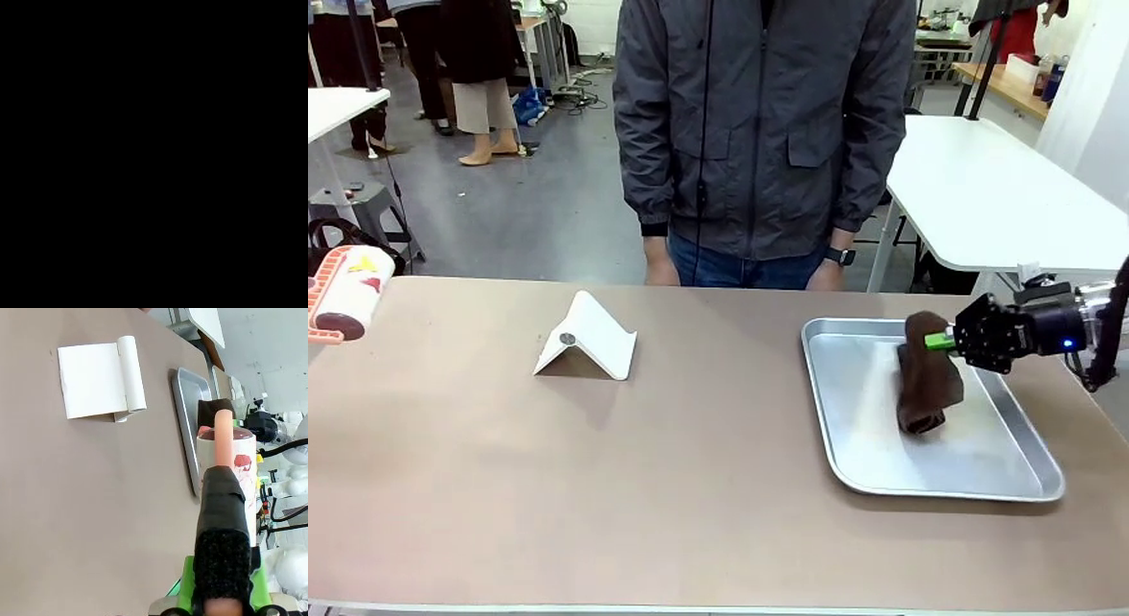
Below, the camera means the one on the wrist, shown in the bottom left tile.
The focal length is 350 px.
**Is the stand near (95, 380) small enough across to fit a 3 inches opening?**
Nope.

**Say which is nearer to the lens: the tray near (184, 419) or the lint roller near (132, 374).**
lint roller

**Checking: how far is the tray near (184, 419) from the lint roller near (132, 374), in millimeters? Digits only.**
382

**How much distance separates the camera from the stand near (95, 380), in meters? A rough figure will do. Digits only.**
0.46

